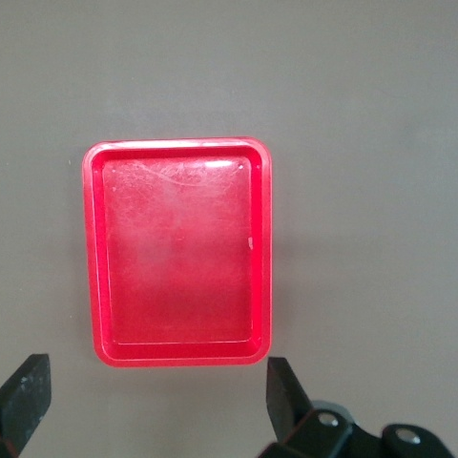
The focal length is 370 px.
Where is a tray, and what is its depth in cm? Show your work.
Position in the image: (174, 258)
Opposite edges: (176, 140), (183, 365)
Size in pixels = √((183 − 176)² + (365 − 140)²) = 225 px
Actual size ≈ 33.2 cm
Distance from the camera = focal length × actual size / size in pixels = 370 × 33.2 / 225 = 54.6 cm
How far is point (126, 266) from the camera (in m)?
0.564
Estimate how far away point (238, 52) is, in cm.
52.1
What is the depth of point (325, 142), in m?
0.536
